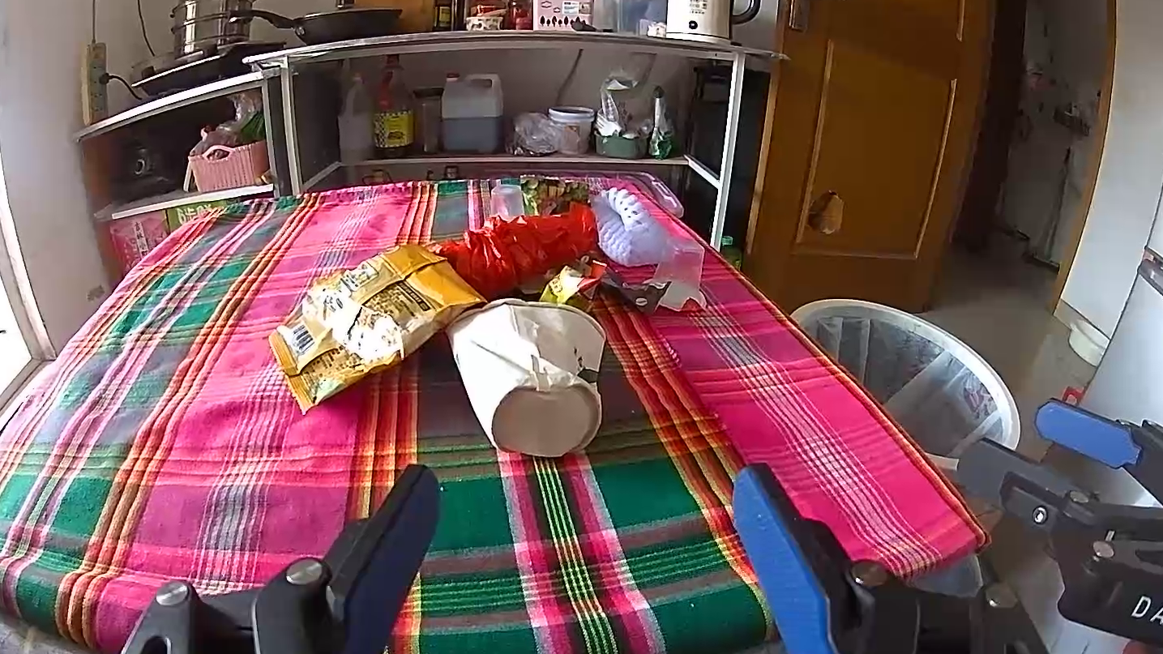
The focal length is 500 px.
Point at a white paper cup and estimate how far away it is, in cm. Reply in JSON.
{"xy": [532, 370], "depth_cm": 20.8}
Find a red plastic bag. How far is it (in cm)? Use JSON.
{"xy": [523, 249], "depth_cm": 32.0}
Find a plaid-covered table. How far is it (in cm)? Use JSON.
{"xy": [187, 399], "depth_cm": 22.3}
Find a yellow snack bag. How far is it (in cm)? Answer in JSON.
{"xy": [369, 322], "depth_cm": 25.6}
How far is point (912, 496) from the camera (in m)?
0.196
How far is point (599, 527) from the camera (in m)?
0.185
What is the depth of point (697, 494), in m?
0.200
